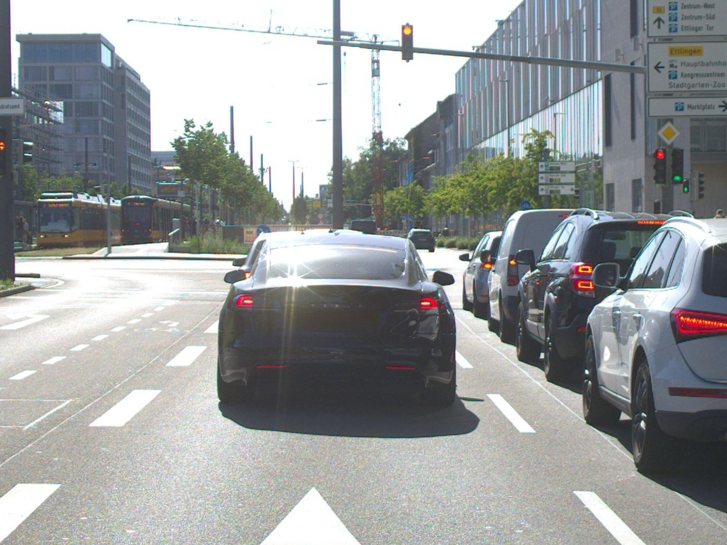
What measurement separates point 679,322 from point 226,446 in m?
3.26

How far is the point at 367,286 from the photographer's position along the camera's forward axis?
14.4 meters

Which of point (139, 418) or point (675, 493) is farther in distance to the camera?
point (139, 418)

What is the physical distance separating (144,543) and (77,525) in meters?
0.60

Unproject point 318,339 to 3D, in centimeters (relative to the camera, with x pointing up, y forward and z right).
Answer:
(-53, 1436, -35)

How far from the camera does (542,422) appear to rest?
559 inches

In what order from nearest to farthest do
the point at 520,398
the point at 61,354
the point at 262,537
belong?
the point at 262,537 → the point at 520,398 → the point at 61,354

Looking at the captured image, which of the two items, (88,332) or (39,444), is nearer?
(39,444)

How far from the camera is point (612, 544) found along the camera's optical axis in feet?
28.9

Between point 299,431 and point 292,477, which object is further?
point 299,431

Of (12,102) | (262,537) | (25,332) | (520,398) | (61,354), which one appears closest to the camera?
(262,537)

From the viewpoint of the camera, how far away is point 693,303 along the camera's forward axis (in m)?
11.0

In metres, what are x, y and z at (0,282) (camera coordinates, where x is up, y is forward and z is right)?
(-0.20, 37.63, -7.52)

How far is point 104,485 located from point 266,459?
5.05 ft

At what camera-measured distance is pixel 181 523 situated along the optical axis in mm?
9250

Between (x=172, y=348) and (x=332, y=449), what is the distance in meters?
9.74

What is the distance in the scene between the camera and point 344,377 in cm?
1435

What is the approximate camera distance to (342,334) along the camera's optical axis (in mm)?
14291

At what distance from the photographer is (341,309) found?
14234 mm

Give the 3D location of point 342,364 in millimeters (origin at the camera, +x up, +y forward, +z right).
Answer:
(-718, 14247, -162)

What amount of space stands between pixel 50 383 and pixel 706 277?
25.9ft

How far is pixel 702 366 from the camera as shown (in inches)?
423

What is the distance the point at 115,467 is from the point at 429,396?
3.87 metres
